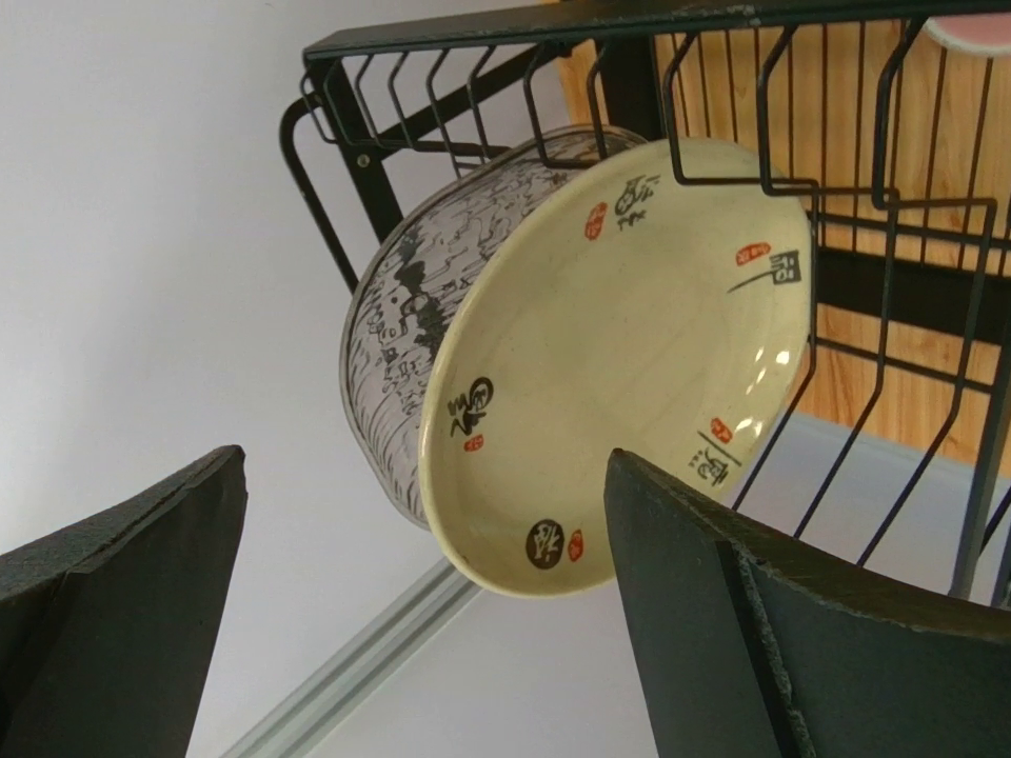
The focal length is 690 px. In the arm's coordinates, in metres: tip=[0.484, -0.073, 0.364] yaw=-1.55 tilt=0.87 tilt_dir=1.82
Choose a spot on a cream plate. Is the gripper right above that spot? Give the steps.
Cream plate: pixel (628, 335)
Where the gripper would land: (769, 204)
Error right in the image ≈ -0.009 m
Error up in the image ≈ -0.043 m
Image right, in the arm's axes = (cos(yaw), sin(yaw)) = (cos(-1.55), sin(-1.55)) = (0.021, -1.000)
Image up, in the arm's axes = (-sin(yaw), cos(yaw)) = (1.000, 0.021)
Move = error right * image right + error up * image up = -0.009 * (0.021, -1.000) + (-0.043) * (1.000, 0.021) = (-0.043, 0.008) m
Target = tip + move = (0.484, -0.073) + (-0.043, 0.008) = (0.441, -0.065) m
Distance to move = sqrt((-0.043)^2 + 0.008^2) = 0.044 m
Lined up (within 0.02 m)? 0.044 >= 0.02, so no
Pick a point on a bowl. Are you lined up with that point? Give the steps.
Bowl: pixel (436, 251)
Where the gripper would land: (769, 204)
Error right in the image ≈ -0.052 m
Error up in the image ≈ -0.009 m
Image right, in the arm's axes = (cos(yaw), sin(yaw)) = (cos(-1.55), sin(-1.55)) = (0.021, -1.000)
Image up, in the arm's axes = (-sin(yaw), cos(yaw)) = (1.000, 0.021)
Move = error right * image right + error up * image up = -0.052 * (0.021, -1.000) + (-0.009) * (1.000, 0.021) = (-0.010, 0.052) m
Target = tip + move = (0.484, -0.073) + (-0.010, 0.052) = (0.474, -0.021) m
Distance to move = sqrt((-0.010)^2 + 0.052^2) = 0.053 m
Lined up (within 0.02 m)? 0.053 >= 0.02, so no
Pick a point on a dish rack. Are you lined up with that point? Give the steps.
Dish rack: pixel (937, 170)
Where the gripper would land: (769, 204)
Error right in the image ≈ 0.006 m
Error up in the image ≈ -0.111 m, after correcting for the viewing angle (in raw pixels, the point is above the landing spot)
Image right, in the arm's axes = (cos(yaw), sin(yaw)) = (cos(-1.55), sin(-1.55)) = (0.021, -1.000)
Image up, in the arm's axes = (-sin(yaw), cos(yaw)) = (1.000, 0.021)
Move = error right * image right + error up * image up = 0.006 * (0.021, -1.000) + (-0.111) * (1.000, 0.021) = (-0.111, -0.008) m
Target = tip + move = (0.484, -0.073) + (-0.111, -0.008) = (0.373, -0.081) m
Distance to move = sqrt((-0.111)^2 + (-0.008)^2) = 0.111 m
Lined up (within 0.02 m)? 0.111 >= 0.02, so no
